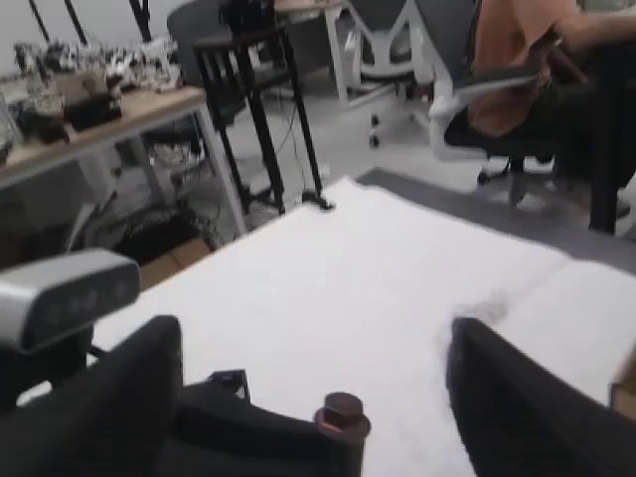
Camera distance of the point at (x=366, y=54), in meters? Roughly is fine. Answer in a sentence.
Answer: The camera sees the point at (x=366, y=54) at a depth of 2.79 meters.
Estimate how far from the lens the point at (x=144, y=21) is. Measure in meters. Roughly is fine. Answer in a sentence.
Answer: The point at (x=144, y=21) has a depth from the camera of 2.14 meters.
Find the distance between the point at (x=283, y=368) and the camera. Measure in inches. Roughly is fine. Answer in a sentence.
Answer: In this image, the depth of the point at (x=283, y=368) is roughly 20 inches.
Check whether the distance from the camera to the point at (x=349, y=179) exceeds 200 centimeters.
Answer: No.
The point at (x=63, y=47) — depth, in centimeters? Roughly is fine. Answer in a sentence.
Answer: The depth of the point at (x=63, y=47) is 268 centimeters.
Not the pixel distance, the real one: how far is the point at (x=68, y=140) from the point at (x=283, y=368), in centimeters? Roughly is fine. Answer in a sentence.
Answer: The actual distance between the point at (x=68, y=140) and the point at (x=283, y=368) is close to 135 centimeters.
